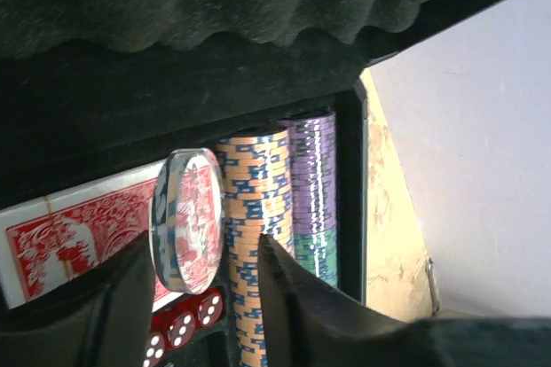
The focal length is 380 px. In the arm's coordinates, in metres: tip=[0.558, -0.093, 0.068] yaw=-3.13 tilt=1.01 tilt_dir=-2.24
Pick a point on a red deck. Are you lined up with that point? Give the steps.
Red deck: at (67, 237)
Spot straight below the gripper: (207, 240)
Offset right in the image ≈ -0.044 m
Offset up in the image ≈ 0.006 m
Image right, in the arm's axes = (cos(yaw), sin(yaw)) = (cos(-3.13), sin(-3.13)) = (-1.000, -0.012)
Image up, in the arm's axes = (-sin(yaw), cos(yaw)) = (0.012, -1.000)
Move = offset right * image right + offset up * image up = -0.044 * (-1.000, -0.012) + 0.006 * (0.012, -1.000) = (0.044, -0.005) m
Goal = tip + move = (0.558, -0.093) + (0.044, -0.005) = (0.602, -0.098) m
Length of the move = sqrt(0.044^2 + (-0.005)^2) = 0.044 m
Lined up (within 0.02 m)? 0.044 >= 0.02, so no
